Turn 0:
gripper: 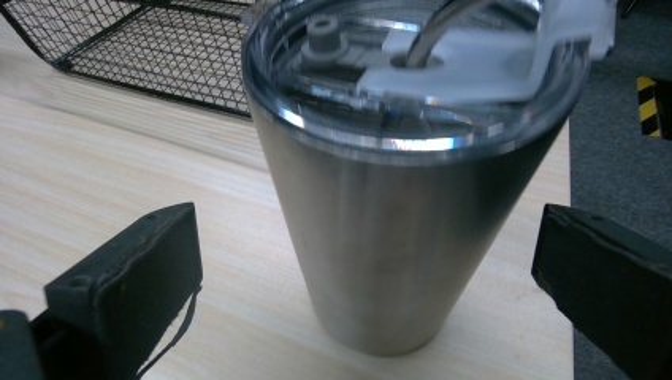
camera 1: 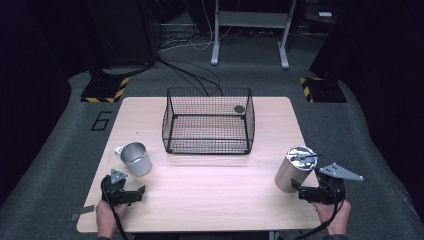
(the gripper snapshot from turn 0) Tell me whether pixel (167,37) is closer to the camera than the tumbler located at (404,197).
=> No
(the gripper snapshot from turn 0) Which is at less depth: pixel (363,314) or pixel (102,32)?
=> Pixel (363,314)
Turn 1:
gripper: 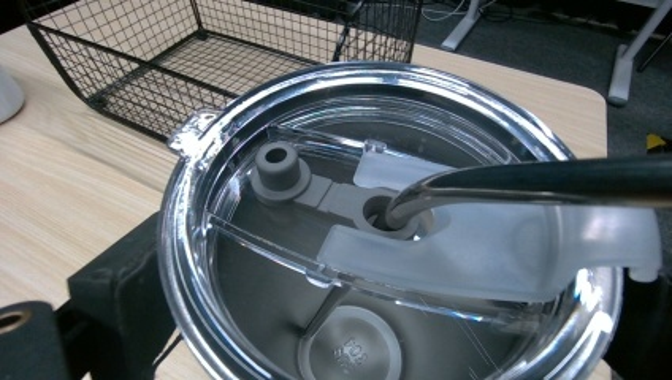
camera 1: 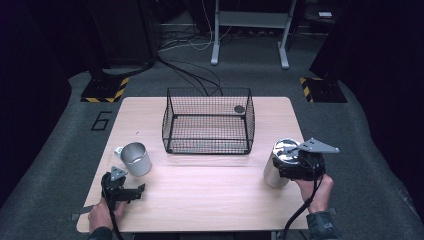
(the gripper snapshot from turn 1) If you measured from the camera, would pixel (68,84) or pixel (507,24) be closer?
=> Pixel (68,84)
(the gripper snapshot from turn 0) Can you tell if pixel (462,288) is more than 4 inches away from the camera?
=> Yes
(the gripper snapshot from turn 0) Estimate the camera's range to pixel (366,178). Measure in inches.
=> 3.5 inches
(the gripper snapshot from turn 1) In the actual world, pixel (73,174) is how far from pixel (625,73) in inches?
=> 78.9 inches
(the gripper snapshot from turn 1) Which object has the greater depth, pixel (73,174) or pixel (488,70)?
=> Pixel (488,70)
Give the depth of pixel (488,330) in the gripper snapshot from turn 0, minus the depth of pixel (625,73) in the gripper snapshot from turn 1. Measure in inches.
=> -51.8 inches
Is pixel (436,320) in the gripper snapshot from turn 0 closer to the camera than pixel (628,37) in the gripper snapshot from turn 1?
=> Yes
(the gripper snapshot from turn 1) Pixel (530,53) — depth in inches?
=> 66.2 inches
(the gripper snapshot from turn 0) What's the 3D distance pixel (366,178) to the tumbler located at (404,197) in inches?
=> 0.5 inches
